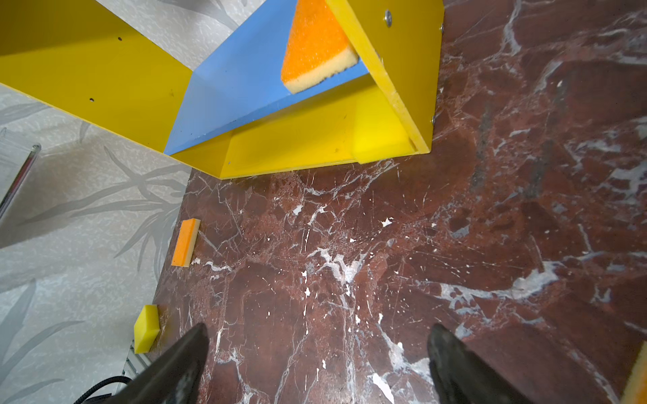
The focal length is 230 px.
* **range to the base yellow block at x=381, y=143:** 0.264 metres
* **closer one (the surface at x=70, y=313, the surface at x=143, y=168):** the surface at x=70, y=313
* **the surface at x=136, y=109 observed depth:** 0.458 metres
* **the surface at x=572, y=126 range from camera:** 0.193 metres
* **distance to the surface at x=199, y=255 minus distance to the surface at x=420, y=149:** 0.299 metres
